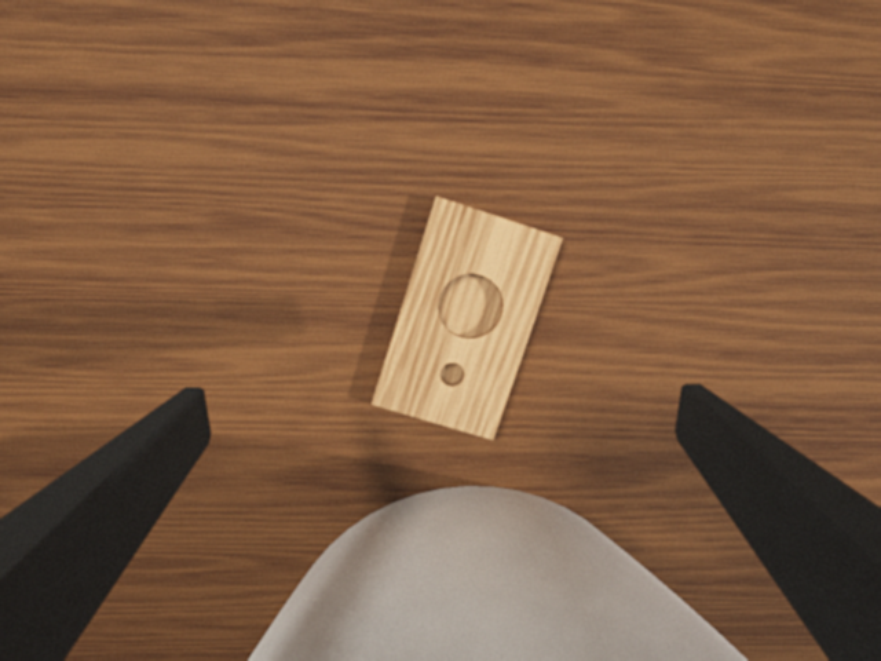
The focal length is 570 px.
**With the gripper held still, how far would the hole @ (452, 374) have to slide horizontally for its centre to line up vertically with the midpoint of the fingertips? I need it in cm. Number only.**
1.3

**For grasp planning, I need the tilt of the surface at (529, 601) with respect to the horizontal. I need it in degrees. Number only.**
84

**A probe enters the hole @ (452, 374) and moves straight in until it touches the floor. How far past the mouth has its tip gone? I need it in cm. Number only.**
0.6

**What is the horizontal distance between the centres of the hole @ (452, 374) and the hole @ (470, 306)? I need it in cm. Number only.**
2.6

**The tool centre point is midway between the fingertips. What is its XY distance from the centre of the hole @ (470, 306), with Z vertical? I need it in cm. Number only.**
2.0

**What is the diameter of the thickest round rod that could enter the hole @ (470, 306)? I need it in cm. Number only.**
2.3

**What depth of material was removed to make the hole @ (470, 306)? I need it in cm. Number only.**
0.5

